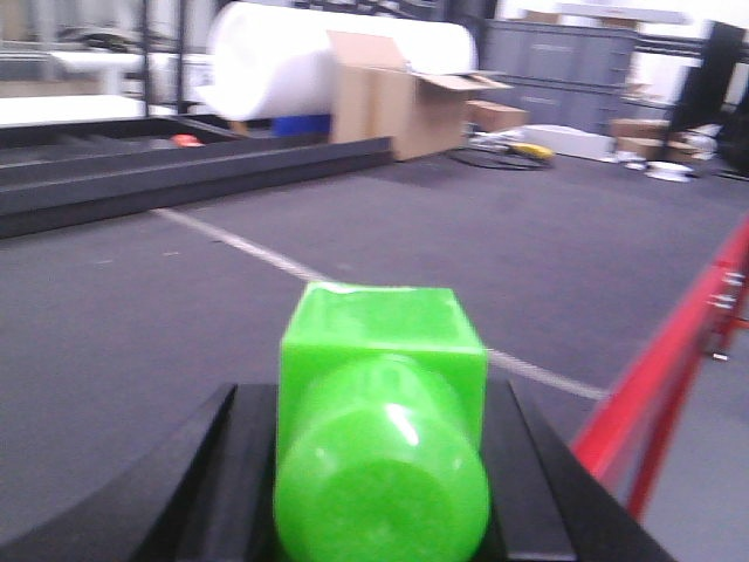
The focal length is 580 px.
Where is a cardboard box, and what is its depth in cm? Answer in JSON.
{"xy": [383, 100], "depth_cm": 168.2}
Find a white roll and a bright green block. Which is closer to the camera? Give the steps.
White roll: at (274, 63), depth ~ 167.8 cm
Bright green block: at (380, 479), depth ~ 8.1 cm
Comparison: 8.1 < 167.8
Answer: bright green block
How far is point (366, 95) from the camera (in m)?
1.70
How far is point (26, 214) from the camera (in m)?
0.97
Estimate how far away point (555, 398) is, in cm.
66.1
